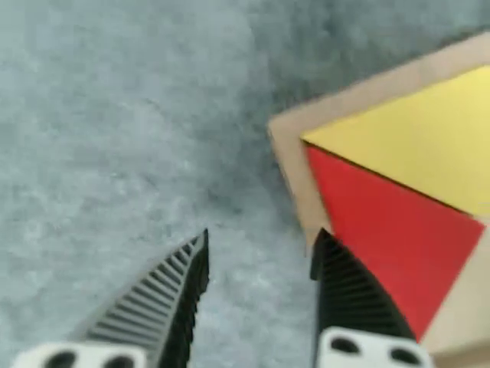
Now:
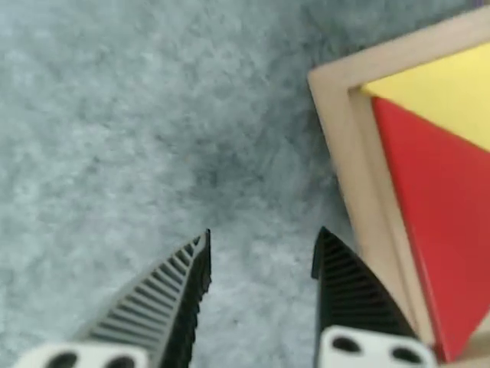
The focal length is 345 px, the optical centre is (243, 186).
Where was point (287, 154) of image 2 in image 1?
[260, 188]
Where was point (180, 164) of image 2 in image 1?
[167, 199]
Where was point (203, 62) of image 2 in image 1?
[185, 112]
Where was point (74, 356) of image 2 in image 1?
on the gripper
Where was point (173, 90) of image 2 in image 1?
[160, 136]
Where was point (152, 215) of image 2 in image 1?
[144, 244]
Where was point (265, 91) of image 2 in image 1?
[238, 135]
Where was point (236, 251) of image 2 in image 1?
[219, 276]
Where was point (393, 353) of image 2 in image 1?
on the gripper
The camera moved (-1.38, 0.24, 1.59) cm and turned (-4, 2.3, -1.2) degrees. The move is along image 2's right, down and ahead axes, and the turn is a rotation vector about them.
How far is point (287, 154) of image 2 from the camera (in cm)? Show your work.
Match in image 1: (260, 188)
Lens distortion: small
Without the rotation = (260, 188) rotated by (4, -2.3, 1.2) degrees = (246, 164)
Parallax in x = 246 - 287 = -41 px
Pixels from centre = 246 - 243 = 3 px
Depth = (focal length * move right - pixels from centre * move ahead) / parallax = (345 * (-1.38) - 3 * 1.59) / (-41) = (-476.1 - 4.77) / (-41) = -480.87 / (-41) = 11.7 cm
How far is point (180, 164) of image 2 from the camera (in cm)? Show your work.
Match in image 1: (167, 199)
Lens distortion: small
Without the rotation = (167, 199) rotated by (4, -2.3, 1.2) degrees = (152, 173)
Parallax in x = 152 - 180 = -28 px
Pixels from centre = 152 - 243 = -91 px
Depth = (focal length * move right - pixels from centre * move ahead) / parallax = (345 * (-1.38) - (-91) * 1.59) / (-28) = (-476.1 - (-144.69)) / (-28) = -331.41 / (-28) = 11.8 cm
